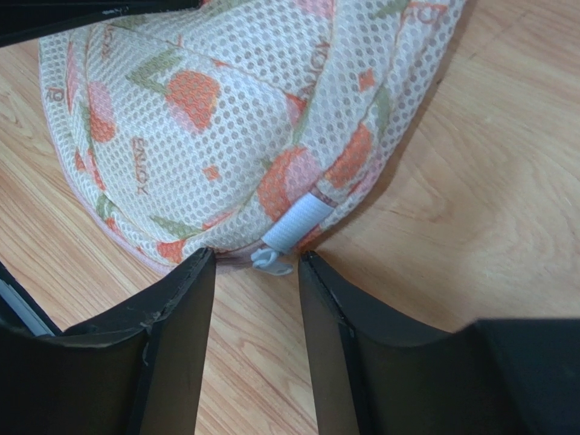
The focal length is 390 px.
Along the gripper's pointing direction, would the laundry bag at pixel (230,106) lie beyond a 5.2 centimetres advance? No.
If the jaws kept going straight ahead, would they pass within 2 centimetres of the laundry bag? No.
